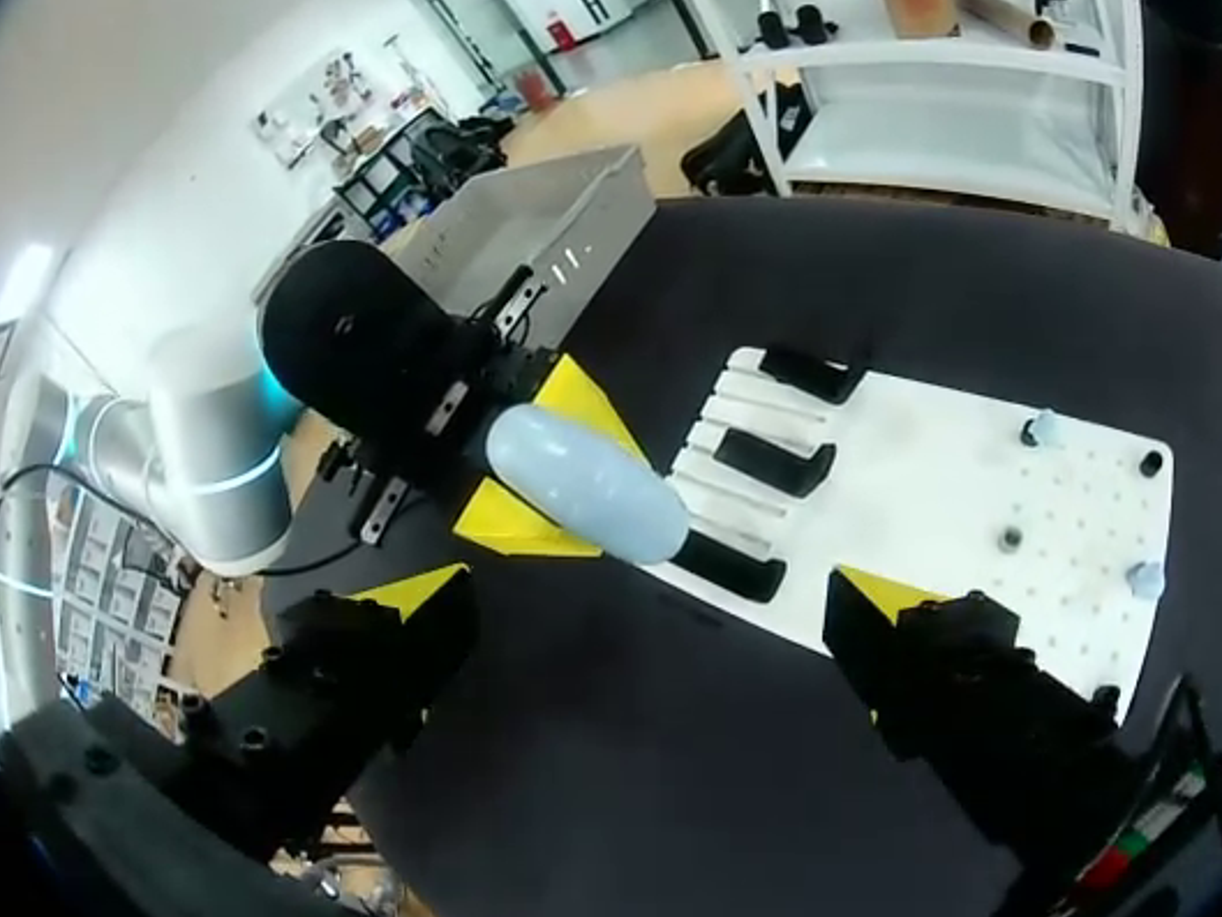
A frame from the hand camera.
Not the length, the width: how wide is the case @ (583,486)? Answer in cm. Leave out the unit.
2.4

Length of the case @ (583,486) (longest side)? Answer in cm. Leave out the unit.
5.7

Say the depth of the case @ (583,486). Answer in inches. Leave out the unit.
4.3

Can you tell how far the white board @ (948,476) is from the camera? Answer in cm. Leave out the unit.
22.2

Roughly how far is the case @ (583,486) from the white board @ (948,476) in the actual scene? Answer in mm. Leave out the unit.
202

